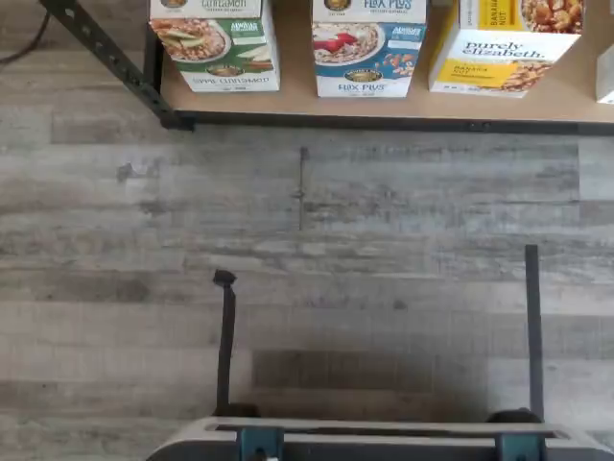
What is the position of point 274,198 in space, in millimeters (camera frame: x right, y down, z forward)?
(-63, -67, 907)

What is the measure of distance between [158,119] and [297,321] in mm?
390

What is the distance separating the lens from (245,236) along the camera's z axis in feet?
2.97

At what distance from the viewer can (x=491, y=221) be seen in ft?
2.91

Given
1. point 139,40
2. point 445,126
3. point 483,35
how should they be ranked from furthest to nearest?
point 139,40 > point 445,126 > point 483,35

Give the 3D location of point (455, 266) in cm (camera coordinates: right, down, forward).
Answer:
(21.4, 3.9, 88.3)

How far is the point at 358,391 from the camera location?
0.88 metres

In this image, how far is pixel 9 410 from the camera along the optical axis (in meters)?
0.90

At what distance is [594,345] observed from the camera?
2.843ft

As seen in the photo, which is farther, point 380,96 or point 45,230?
point 45,230

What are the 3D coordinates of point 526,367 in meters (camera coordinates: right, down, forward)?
(0.315, 0.188, 0.868)

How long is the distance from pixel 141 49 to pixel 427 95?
468 millimetres

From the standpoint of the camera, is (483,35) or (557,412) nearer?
(483,35)

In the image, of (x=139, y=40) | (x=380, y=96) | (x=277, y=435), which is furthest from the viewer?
(x=139, y=40)

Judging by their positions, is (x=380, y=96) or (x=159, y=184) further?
(x=159, y=184)

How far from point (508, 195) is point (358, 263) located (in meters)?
0.25

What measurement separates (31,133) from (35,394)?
0.41 m

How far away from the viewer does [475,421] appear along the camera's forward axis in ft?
2.85

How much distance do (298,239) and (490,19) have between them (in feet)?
1.37

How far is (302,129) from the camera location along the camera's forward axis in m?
0.92

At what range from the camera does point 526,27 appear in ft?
2.06

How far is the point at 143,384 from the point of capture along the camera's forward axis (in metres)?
0.90

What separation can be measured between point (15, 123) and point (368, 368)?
2.252 feet
